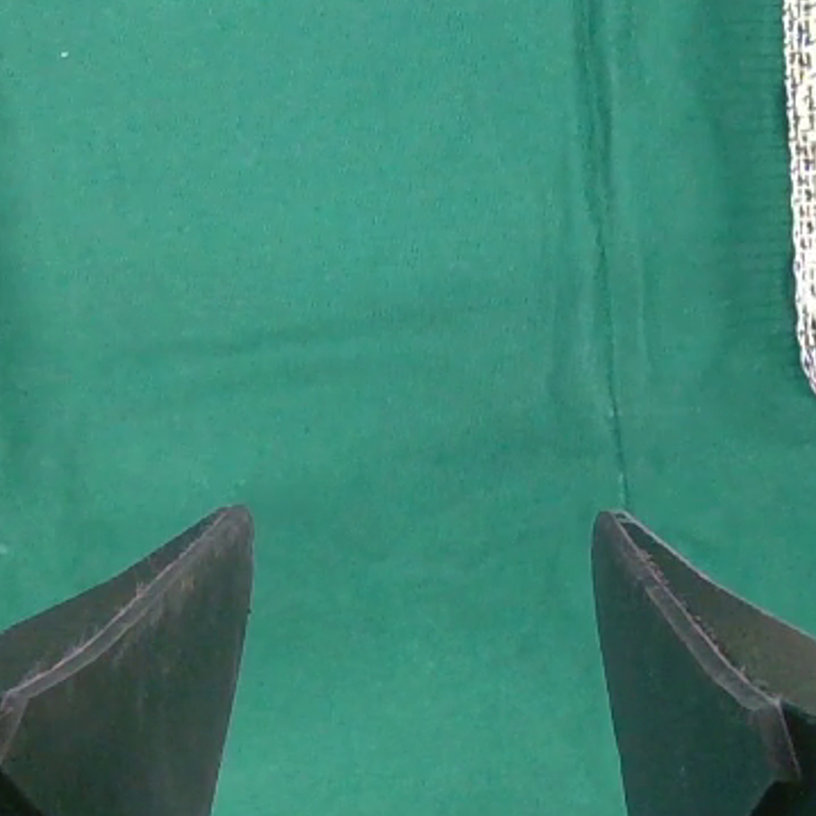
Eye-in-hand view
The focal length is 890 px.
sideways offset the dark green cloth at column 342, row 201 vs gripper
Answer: 2.8 centimeters to the left.
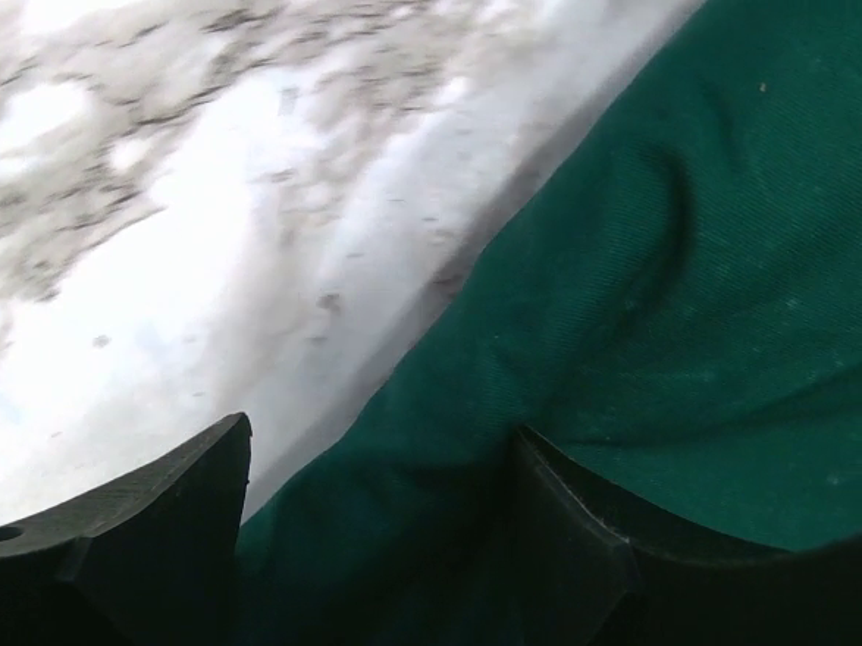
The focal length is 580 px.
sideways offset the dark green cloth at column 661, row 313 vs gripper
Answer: 7.8 centimeters to the right.
